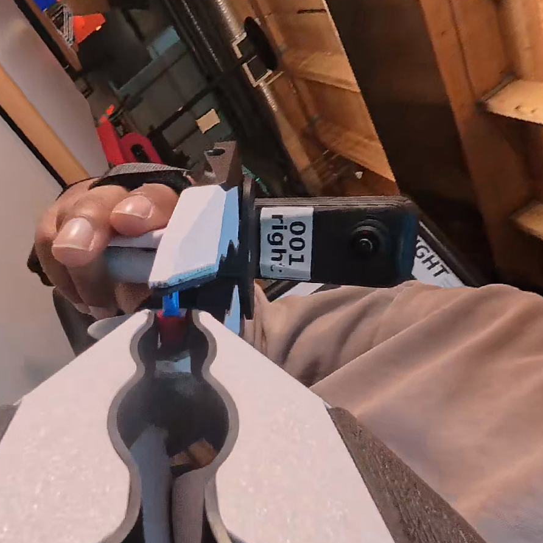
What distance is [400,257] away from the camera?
26.4 centimetres

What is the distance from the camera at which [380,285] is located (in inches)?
10.66

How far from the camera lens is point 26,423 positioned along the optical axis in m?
0.080

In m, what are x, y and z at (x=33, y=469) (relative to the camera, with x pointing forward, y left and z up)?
(0.071, 0.039, -0.033)

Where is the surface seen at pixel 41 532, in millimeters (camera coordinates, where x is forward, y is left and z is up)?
(60, 33, -37)

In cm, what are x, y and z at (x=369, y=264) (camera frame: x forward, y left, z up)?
(26.9, -4.6, 0.0)

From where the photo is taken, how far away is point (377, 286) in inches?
10.66

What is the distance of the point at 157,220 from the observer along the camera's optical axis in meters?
0.191

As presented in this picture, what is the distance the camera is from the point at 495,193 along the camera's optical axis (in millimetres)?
4867

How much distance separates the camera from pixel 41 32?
2583 millimetres

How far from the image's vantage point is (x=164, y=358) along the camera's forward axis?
0.136m

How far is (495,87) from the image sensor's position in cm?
456.7
